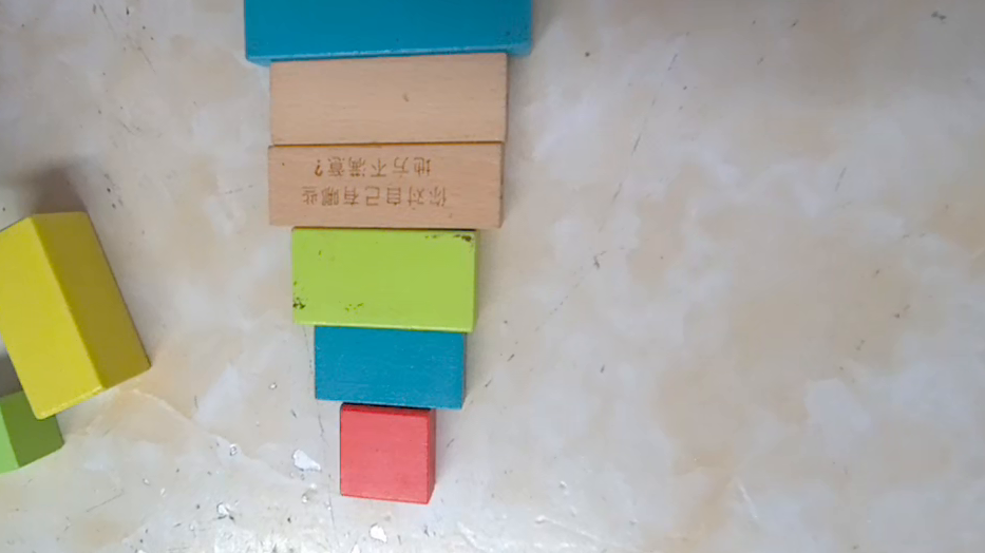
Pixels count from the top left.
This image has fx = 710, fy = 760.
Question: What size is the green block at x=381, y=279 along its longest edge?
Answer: 2.3 inches

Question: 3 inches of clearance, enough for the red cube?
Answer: yes

